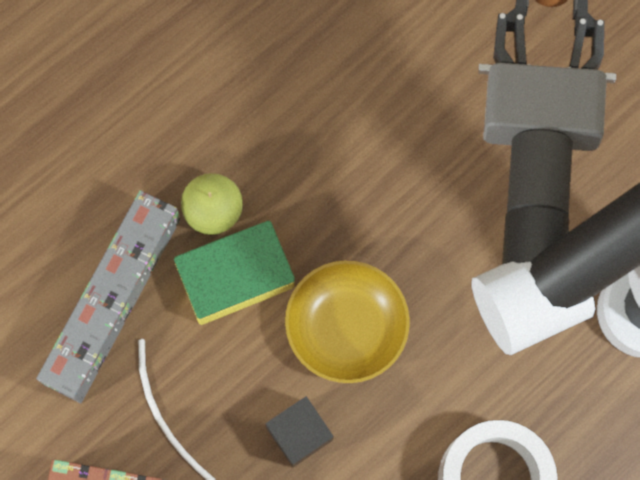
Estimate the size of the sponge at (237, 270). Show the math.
Actual span ≈ 10.2 cm
Edge pixels: (186, 291), (283, 253)
Span in the image = √((283 − 186)² + (291 − 253)²) = 104 px
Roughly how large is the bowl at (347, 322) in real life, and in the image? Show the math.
Actual span ≈ 12.0 cm
Edge pixels: (285, 322), (408, 322)
Span in the image = 408 − 285 = 123 px
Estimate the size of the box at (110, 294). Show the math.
Actual span ≈ 20.8 cm
Edge pixels: (58, 391), (161, 201)
Span in the image = √((161 − 58)² + (391 − 201)²) = 216 px
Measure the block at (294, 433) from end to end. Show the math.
Actual span ≈ 4.8 cm
Edge pixels: (278, 445), (320, 417)
Span in the image = √((320 − 278)² + (445 − 417)²) = 50 px
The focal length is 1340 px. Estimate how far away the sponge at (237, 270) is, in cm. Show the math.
Depth = focal length × actual span / span in the image = 1340 × 10.2 / 104 = 131.4 cm
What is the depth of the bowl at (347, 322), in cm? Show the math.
Depth = focal length × actual span / span in the image = 1340 × 12.0 / 123 = 130.7 cm
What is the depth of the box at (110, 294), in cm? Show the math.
Depth = focal length × actual span / span in the image = 1340 × 20.8 / 216 = 129.0 cm
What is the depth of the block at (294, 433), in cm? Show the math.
Depth = focal length × actual span / span in the image = 1340 × 4.8 / 50 = 128.6 cm
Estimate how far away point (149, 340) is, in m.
1.327
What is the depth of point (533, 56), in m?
1.408
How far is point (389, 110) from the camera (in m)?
1.390
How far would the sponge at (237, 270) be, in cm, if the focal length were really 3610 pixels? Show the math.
Depth = focal length × actual span / span in the image = 3610 × 10.2 / 104 = 354.1 cm
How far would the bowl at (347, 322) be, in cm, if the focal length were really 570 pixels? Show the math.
Depth = focal length × actual span / span in the image = 570 × 12.0 / 123 = 55.6 cm
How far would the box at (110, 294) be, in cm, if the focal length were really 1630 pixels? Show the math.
Depth = focal length × actual span / span in the image = 1630 × 20.8 / 216 = 157.0 cm
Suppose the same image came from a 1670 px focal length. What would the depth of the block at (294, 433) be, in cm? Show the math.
Depth = focal length × actual span / span in the image = 1670 × 4.8 / 50 = 160.3 cm
